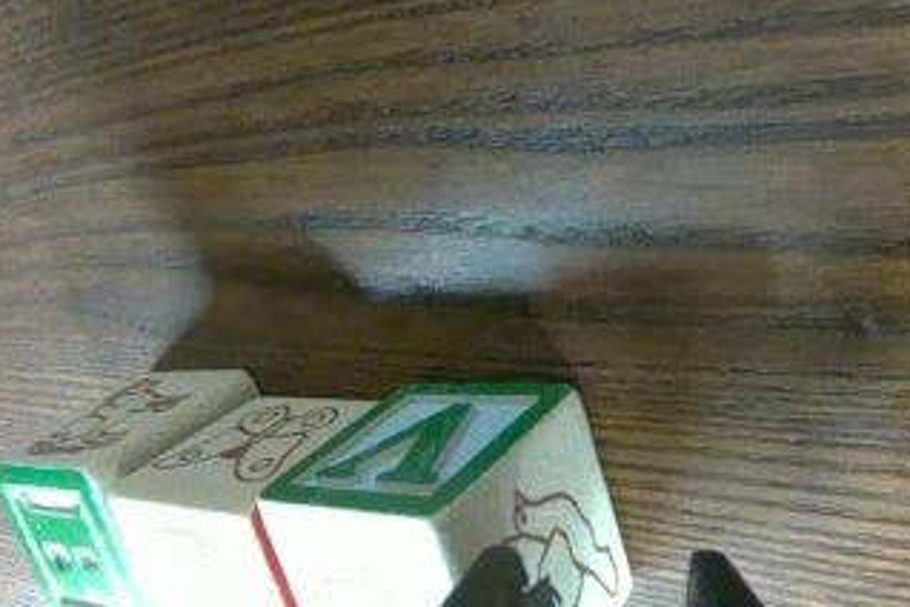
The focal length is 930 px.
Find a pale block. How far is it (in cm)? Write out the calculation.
Pixel: (55, 485)
Endpoints: (46, 593), (146, 377)
Span in pixels = sqrt((146 - 46)^2 + (593 - 377)^2) = 238 px
True span: about 3.5 cm
Depth = focal length * true span / span in pixels = 930 * 3.5 / 238 = 13.7 cm
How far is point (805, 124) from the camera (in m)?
0.091
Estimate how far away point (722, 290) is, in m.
0.102
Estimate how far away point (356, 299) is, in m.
0.132
